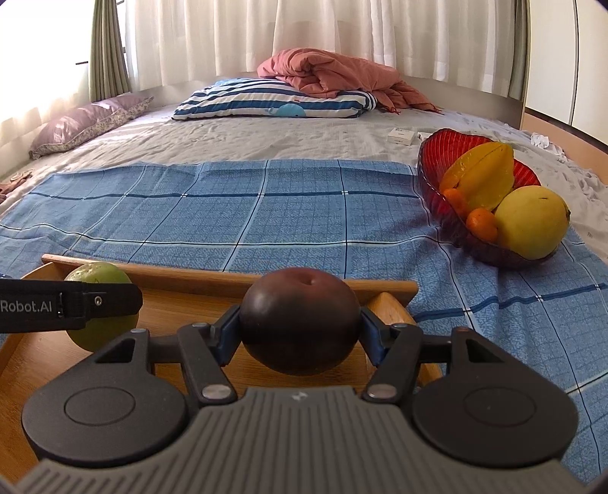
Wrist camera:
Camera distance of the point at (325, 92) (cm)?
Roughly 82.7cm.
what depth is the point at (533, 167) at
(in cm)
Depth: 54.3cm.
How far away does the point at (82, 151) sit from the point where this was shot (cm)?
Depth: 70.4cm.
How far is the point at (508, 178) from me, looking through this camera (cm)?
It's roughly 26.1cm from the lens.
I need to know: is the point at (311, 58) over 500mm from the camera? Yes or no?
Yes
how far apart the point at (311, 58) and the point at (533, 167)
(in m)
~0.735m
